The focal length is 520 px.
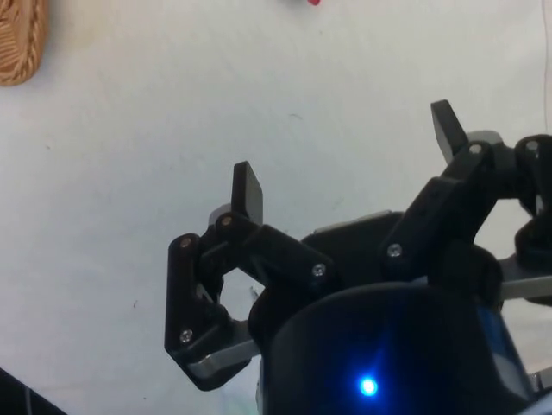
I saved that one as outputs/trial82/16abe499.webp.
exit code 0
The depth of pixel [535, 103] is 58.3 cm.
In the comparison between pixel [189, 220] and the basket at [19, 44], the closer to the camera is the basket at [19, 44].
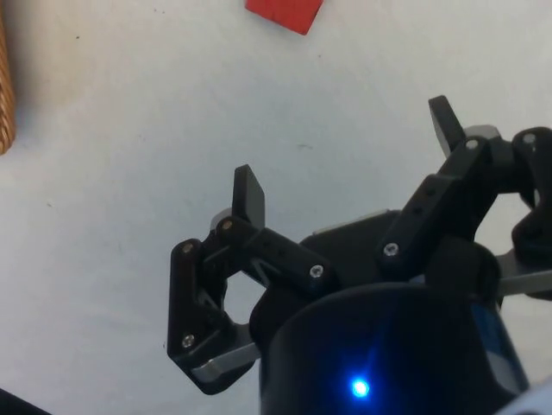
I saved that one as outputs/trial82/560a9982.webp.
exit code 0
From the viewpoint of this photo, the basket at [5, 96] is 38.8 cm away.
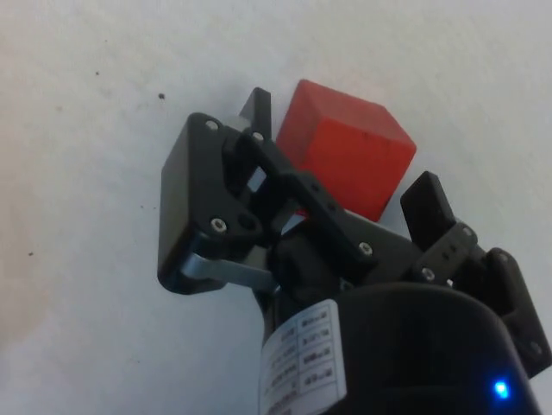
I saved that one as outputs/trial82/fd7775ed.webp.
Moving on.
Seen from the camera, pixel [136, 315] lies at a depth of 32.4 cm.
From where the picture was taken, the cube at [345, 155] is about 22.6 cm away.
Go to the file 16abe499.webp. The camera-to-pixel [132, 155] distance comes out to 56.7 cm.
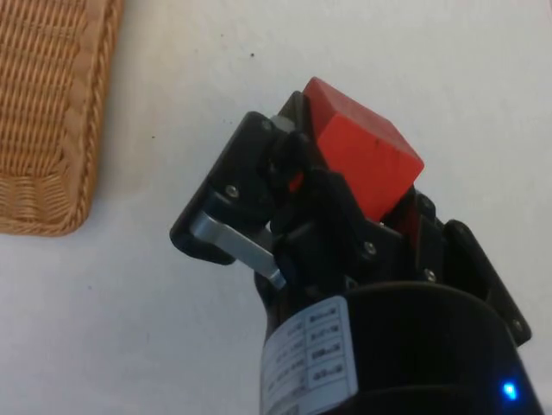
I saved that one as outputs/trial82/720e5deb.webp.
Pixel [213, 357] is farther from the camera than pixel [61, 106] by 16.0 cm.
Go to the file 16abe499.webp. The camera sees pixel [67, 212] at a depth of 60.2 cm.
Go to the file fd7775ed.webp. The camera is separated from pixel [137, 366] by 34.7 cm.
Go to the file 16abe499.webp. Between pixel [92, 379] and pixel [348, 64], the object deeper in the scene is pixel [92, 379].
